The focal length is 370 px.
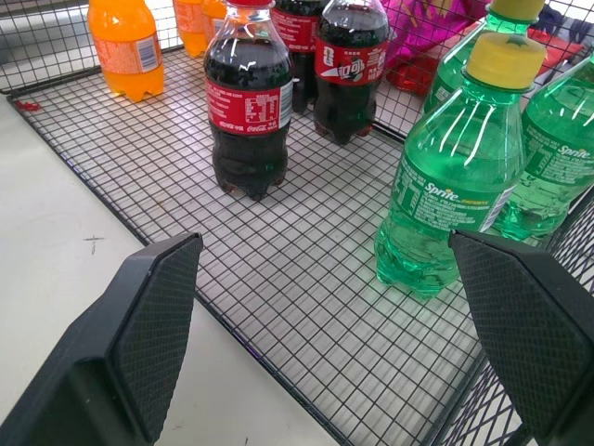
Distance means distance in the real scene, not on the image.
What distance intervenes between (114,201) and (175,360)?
0.25 m

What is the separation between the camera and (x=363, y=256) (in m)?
0.28

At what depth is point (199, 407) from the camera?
19.7 cm

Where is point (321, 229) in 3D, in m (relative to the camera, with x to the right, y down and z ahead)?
(0.023, 0.006, 0.292)

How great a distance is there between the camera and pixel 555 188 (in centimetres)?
25.4

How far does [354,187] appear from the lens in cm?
32.9

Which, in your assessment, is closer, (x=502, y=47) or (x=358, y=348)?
(x=502, y=47)

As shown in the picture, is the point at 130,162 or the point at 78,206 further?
the point at 130,162

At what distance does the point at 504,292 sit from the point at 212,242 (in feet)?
0.73

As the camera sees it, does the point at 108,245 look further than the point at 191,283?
Yes

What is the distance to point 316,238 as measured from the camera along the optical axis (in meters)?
0.29

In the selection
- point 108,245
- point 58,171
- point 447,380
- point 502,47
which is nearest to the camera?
point 502,47

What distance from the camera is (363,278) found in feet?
0.86

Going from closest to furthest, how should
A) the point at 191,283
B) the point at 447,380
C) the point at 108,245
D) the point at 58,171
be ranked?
the point at 191,283 < the point at 447,380 < the point at 108,245 < the point at 58,171

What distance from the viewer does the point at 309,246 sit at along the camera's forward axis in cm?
27.9

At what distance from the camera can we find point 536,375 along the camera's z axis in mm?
68

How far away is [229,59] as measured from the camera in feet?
0.78

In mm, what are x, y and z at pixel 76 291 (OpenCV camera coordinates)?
(-141, 45, 238)

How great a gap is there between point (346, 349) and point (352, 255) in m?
0.07

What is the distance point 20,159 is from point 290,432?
317mm

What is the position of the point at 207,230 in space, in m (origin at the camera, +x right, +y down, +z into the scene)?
(-0.065, 0.007, 0.281)

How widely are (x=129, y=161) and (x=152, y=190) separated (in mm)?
45

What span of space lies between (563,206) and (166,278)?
0.994 ft
